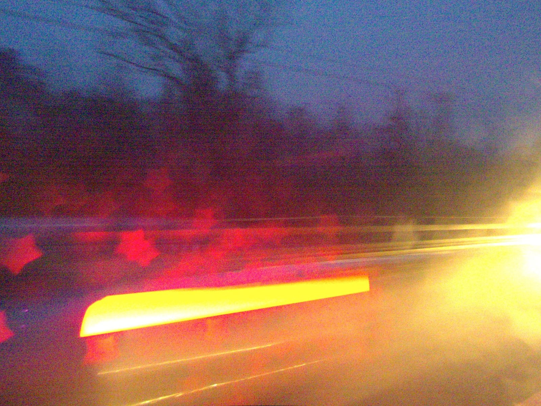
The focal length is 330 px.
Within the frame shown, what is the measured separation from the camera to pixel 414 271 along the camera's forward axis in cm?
775

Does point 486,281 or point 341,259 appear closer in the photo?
point 341,259

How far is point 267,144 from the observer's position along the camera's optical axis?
75.8ft

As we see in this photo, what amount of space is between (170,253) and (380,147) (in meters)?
58.0

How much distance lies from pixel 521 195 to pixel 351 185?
115ft

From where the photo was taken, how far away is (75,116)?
18.3 meters

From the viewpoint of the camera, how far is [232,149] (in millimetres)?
32756

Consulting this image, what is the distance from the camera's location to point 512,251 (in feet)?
37.7

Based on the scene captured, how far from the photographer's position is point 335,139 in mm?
48217

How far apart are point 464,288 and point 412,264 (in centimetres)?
202

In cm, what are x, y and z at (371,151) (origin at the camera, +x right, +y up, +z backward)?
(1698, 831, -5628)

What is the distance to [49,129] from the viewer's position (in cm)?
1975

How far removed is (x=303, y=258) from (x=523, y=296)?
532cm

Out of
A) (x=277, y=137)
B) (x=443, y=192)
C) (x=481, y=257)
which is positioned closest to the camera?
(x=481, y=257)

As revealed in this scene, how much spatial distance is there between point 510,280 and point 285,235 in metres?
6.61

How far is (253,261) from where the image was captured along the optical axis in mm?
2459

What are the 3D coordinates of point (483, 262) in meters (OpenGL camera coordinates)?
(5.83, -1.57, -9.15)

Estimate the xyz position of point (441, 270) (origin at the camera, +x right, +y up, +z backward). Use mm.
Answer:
(4088, -1561, -7980)

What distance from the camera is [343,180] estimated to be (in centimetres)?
4760

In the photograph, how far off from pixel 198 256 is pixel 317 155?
23.5 metres

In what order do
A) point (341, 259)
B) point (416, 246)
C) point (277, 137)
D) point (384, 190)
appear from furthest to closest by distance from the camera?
point (384, 190)
point (277, 137)
point (416, 246)
point (341, 259)

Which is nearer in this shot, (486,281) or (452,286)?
(452,286)
